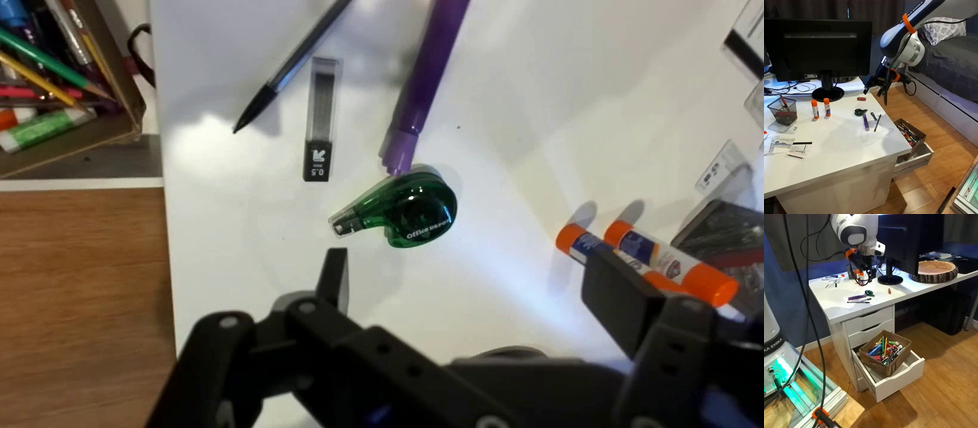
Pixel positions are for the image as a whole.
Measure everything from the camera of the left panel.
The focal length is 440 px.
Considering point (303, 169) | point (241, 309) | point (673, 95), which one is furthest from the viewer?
point (673, 95)

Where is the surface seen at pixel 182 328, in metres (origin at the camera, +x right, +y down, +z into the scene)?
(-0.129, 0.072, 0.281)

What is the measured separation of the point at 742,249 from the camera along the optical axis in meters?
0.453

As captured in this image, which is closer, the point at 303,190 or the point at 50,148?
the point at 303,190

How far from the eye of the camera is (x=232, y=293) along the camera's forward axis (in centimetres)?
28.4

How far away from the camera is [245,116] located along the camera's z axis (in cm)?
23.3

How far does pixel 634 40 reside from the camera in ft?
1.062

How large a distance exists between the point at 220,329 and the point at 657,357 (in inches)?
3.76

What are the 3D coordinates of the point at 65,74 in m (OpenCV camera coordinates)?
(-0.266, -0.120, 0.366)

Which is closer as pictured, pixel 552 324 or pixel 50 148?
pixel 50 148

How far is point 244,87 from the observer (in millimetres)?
230

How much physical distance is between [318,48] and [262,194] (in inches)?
3.55

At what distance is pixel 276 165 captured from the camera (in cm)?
25.7

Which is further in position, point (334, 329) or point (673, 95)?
point (673, 95)

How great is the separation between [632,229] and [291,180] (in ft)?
1.054

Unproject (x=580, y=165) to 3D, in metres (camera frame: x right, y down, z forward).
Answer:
(0.164, -0.043, 0.366)

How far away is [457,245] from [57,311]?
1.005m

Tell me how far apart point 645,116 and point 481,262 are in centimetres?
18.5

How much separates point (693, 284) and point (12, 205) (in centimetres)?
108.2

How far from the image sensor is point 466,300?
0.390 metres

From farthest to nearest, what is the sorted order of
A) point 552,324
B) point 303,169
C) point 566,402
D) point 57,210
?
1. point 57,210
2. point 552,324
3. point 303,169
4. point 566,402

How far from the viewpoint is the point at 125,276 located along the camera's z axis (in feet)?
3.256

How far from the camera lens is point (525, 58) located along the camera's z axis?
293 millimetres
